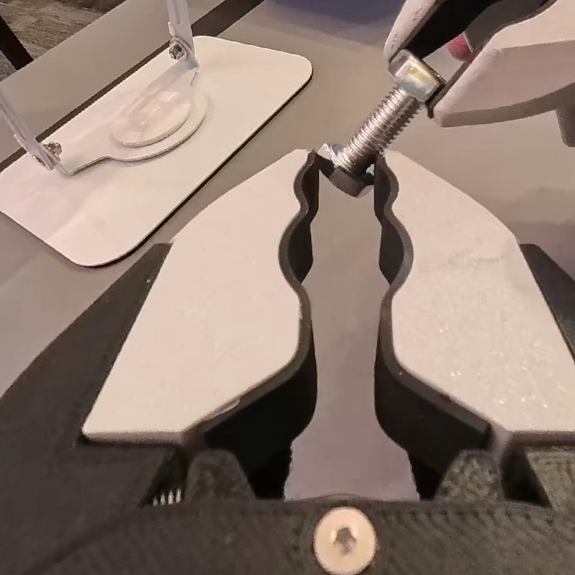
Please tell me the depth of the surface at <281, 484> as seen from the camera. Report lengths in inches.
8.5

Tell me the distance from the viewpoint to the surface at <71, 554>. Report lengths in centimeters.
5.7

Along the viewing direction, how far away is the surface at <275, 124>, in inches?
13.6

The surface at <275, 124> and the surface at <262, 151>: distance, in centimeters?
2.9

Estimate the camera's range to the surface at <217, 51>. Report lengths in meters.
0.419

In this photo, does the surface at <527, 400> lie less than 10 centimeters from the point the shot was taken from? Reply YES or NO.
YES

